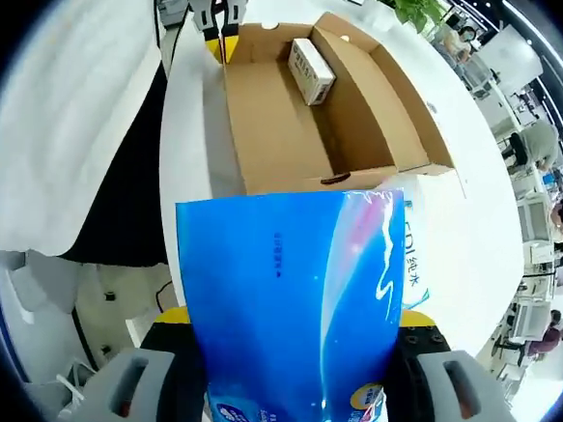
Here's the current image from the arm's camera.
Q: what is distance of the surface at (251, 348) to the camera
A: Approximately 6.2 centimetres.
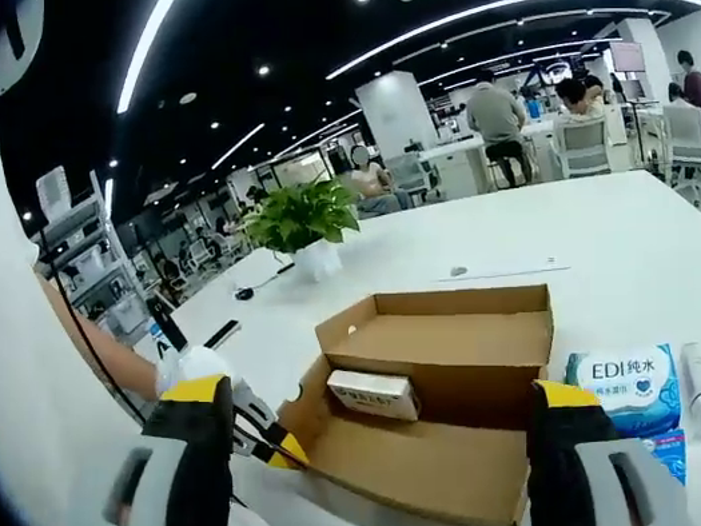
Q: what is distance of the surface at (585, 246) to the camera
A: Approximately 37.6 centimetres.
